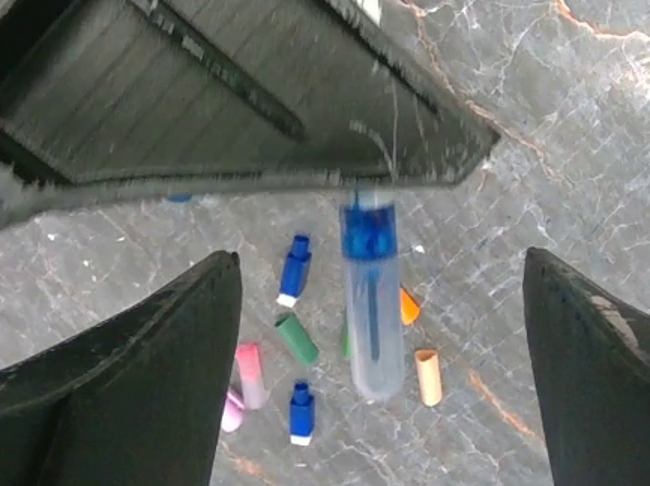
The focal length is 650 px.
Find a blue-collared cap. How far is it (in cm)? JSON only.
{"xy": [373, 338], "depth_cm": 14.3}
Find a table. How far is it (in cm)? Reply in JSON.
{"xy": [643, 15], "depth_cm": 29.0}
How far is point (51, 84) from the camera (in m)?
0.11
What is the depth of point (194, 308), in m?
0.11
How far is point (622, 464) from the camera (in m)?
0.09
